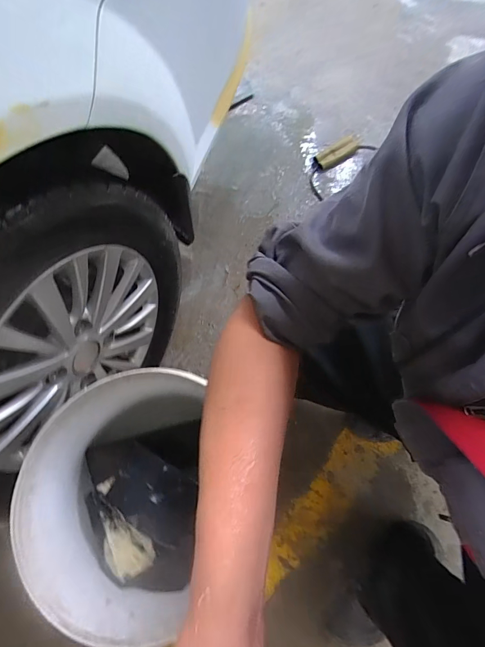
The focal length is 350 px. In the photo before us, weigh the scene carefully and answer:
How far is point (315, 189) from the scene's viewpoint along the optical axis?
1.09 m

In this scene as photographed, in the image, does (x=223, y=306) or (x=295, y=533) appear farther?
(x=223, y=306)

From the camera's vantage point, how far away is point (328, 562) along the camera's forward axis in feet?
2.31

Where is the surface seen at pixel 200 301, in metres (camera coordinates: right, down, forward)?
(-0.111, -0.057, 0.932)

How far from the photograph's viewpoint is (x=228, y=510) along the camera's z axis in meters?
0.23

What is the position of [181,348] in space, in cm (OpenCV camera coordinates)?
(-15.6, 6.4, 90.1)

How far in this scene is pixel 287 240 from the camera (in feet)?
1.03

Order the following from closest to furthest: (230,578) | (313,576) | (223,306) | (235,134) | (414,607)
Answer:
(230,578) < (414,607) < (313,576) < (223,306) < (235,134)

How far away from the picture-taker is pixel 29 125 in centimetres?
29.9

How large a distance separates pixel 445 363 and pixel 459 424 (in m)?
0.05

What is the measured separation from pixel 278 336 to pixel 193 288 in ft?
2.20

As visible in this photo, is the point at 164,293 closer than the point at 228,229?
Yes

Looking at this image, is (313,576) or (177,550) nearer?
(177,550)

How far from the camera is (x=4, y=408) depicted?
47.9 centimetres

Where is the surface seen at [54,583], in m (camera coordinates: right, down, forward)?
(-0.227, 0.314, 0.427)

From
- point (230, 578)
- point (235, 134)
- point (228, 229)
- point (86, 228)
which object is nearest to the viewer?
point (230, 578)

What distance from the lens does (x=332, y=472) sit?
77.9 cm

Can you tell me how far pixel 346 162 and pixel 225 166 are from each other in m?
0.39

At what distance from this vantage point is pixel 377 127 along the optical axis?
1.17m

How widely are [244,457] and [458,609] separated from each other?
0.57 m

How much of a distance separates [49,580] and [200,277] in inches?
27.47

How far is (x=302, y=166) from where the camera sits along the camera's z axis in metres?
1.12

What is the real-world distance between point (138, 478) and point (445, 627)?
0.52 m
